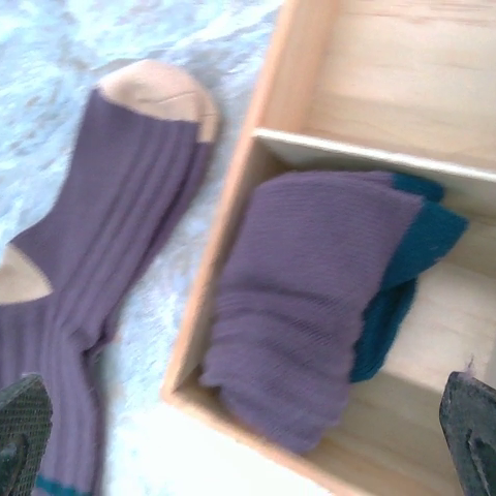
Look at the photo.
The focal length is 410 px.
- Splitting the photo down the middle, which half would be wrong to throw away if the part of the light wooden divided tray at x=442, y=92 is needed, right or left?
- right
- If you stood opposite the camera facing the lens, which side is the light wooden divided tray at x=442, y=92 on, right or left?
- left
